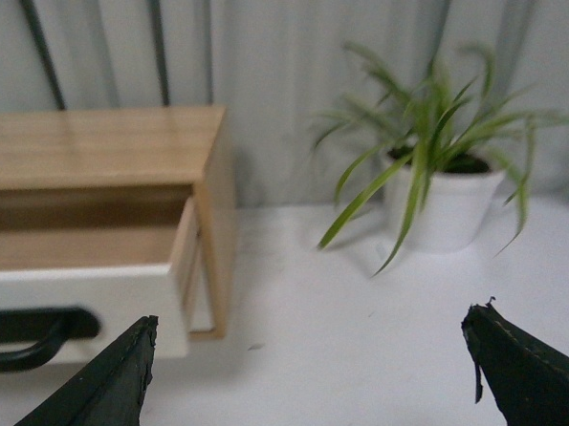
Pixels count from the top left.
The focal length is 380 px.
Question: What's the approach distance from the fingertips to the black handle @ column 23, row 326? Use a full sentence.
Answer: Counting only the direction the gripper points, the black handle @ column 23, row 326 is ahead of the jaw tips by 106 mm.

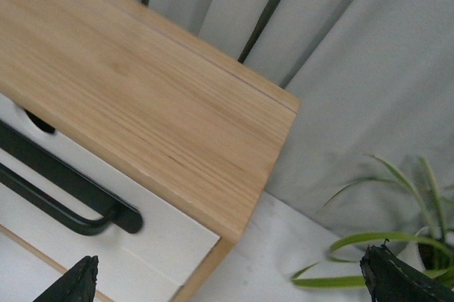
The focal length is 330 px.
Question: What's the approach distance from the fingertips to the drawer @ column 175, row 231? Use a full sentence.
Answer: Counting only the direction the gripper points, the drawer @ column 175, row 231 is ahead of the jaw tips by 118 mm.

